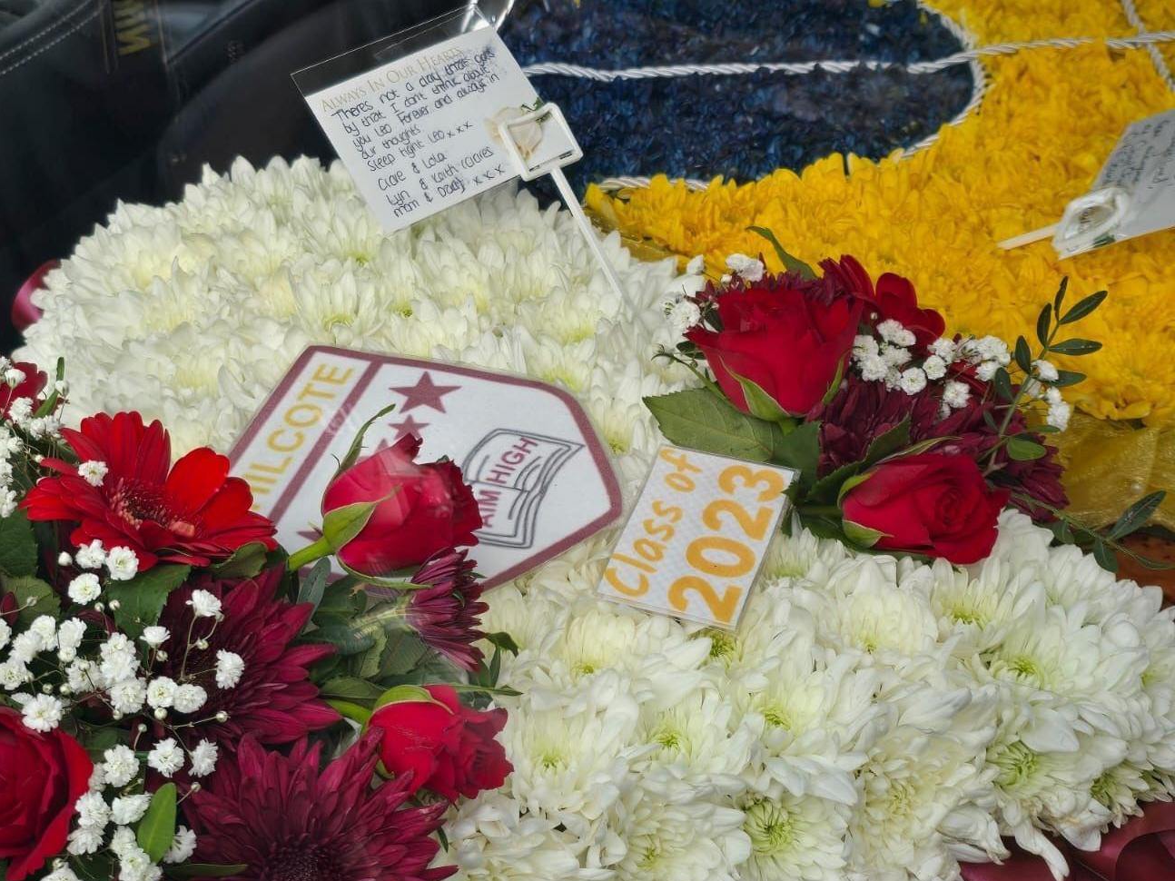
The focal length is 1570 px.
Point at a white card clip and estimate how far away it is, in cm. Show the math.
Position in the image: (525, 154)
Endpoints: (520, 115), (634, 312)
Apparent size = sqrt((634 - 520)^2 + (312 - 115)^2) = 228 px
True size: about 10.0 cm
Depth = focal length * true size / apparent size = 1570 * 10.0 / 228 = 68.9 cm
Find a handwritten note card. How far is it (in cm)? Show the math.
Position in the image: (433, 125)
Endpoints: (337, 152), (538, 99)
Apparent size = sqrt((538 - 337)^2 + (152 - 99)^2) = 208 px
True size: about 9.1 cm
Depth = focal length * true size / apparent size = 1570 * 9.1 / 208 = 68.7 cm
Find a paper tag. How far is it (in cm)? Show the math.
Position in the image: (452, 420)
Endpoints: (257, 417), (617, 484)
Apparent size = sqrt((617 - 257)^2 + (484 - 417)^2) = 366 px
True size: about 13.6 cm
Depth = focal length * true size / apparent size = 1570 * 13.6 / 366 = 58.3 cm
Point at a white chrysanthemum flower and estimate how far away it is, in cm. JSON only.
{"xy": [792, 862], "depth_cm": 49.2}
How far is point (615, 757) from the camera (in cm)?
47.8
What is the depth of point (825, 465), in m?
0.56
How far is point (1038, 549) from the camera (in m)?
0.55
